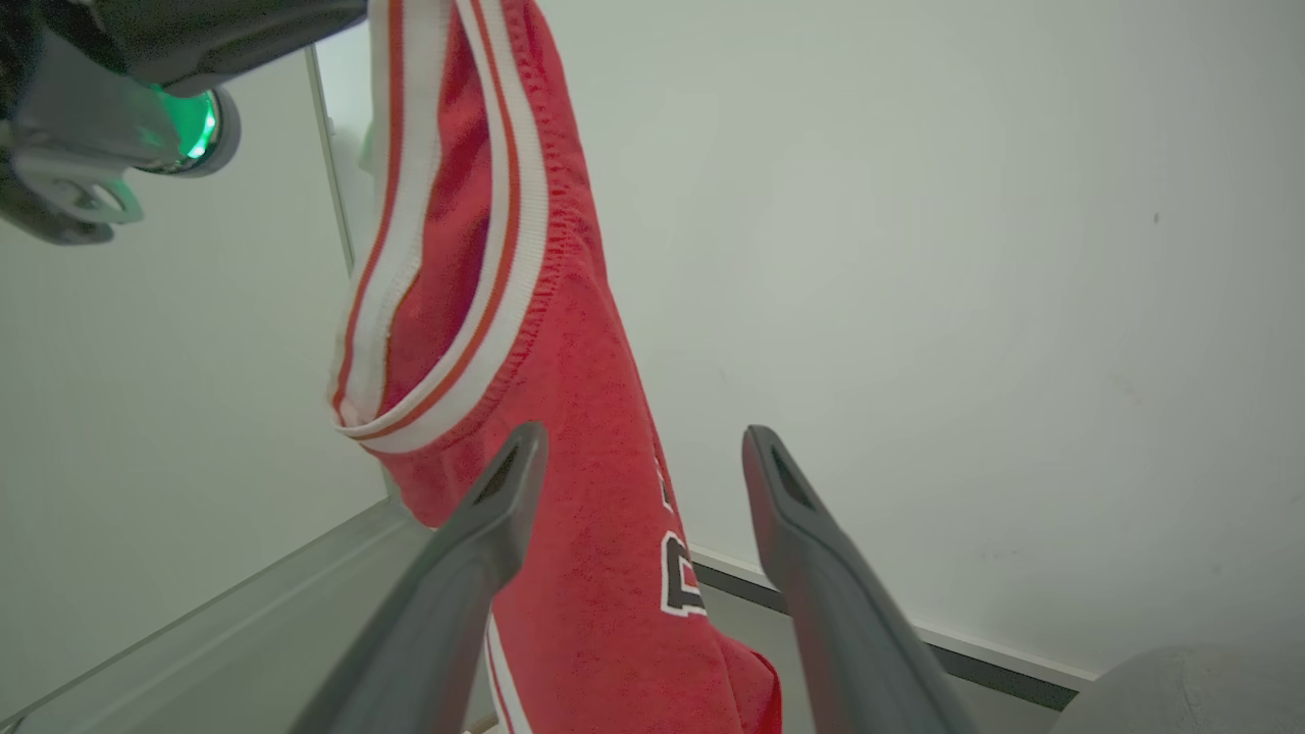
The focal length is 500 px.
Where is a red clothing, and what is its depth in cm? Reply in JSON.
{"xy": [482, 339], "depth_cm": 14.0}
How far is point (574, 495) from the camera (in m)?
0.144
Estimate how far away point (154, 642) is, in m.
0.624
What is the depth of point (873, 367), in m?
0.579
